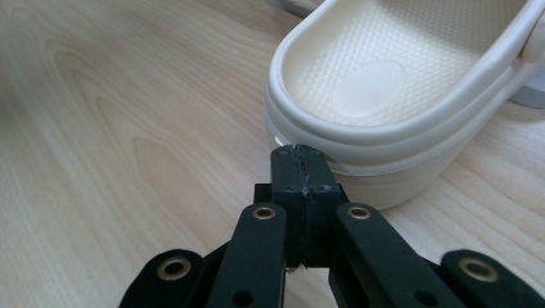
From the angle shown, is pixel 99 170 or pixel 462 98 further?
pixel 99 170

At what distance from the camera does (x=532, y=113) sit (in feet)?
0.513

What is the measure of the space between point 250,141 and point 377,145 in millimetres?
96

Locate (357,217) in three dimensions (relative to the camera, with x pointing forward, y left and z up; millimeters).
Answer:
(70, -22, -16)

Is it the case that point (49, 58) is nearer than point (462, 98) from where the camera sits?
No

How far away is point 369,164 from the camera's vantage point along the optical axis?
9.5cm

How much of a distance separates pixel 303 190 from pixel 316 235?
0.51 inches

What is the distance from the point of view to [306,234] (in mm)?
78

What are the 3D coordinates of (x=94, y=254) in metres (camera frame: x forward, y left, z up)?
(0.150, 0.096, -0.055)

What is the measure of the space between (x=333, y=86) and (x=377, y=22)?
0.054 meters

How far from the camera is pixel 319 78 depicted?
0.449 feet

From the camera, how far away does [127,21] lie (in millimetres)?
263

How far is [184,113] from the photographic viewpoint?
0.634 feet

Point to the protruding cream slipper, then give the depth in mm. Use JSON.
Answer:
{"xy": [384, 82], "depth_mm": 130}

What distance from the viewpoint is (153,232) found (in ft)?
0.498

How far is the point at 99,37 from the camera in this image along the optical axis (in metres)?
0.256

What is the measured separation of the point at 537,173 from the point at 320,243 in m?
0.135

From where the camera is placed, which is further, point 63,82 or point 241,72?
point 63,82
